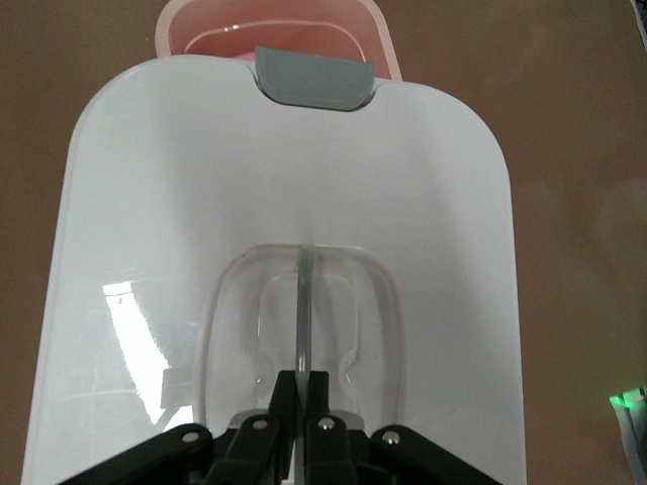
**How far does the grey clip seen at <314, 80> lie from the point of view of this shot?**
20.6 centimeters

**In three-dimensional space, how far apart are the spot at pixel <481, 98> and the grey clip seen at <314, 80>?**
45.3 centimeters

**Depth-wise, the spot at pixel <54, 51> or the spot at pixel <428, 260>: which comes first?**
the spot at pixel <428, 260>

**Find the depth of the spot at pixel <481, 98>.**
57.1 centimeters

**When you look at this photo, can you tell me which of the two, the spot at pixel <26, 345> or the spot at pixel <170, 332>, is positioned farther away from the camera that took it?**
the spot at pixel <26, 345>

